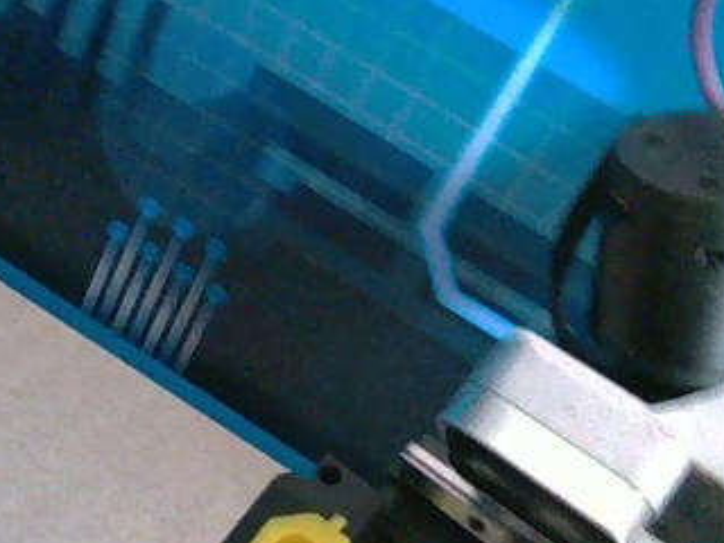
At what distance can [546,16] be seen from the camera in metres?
0.664

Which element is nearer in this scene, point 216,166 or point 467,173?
point 467,173

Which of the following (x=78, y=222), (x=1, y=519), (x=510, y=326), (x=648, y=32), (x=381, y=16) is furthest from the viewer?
(x=78, y=222)

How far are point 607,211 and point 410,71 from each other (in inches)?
19.05

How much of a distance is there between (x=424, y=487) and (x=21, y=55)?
697mm

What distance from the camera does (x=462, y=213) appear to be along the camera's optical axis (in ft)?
2.376

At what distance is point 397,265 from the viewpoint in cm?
75.2

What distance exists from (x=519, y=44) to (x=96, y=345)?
0.455m

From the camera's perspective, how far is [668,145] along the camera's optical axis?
0.242 meters

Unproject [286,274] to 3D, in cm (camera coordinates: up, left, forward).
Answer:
(-0.4, 6.8, 78.2)

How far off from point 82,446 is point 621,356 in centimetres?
54.2

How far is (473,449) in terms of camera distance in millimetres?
179

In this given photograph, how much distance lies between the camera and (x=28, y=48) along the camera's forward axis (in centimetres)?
78.7

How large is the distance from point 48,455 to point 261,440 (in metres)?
0.219

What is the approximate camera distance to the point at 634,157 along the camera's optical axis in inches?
9.34

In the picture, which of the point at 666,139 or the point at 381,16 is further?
the point at 381,16

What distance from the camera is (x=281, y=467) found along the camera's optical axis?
2.575 ft

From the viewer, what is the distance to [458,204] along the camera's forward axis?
72.3 cm

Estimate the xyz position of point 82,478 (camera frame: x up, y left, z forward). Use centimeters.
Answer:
(-15.9, 21.5, 65.9)

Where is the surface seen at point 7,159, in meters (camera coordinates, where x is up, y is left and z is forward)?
(0.107, 0.338, 0.830)

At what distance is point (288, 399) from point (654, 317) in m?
0.611

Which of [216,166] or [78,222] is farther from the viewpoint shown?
[78,222]

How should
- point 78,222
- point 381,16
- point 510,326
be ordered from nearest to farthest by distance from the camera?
point 381,16
point 510,326
point 78,222
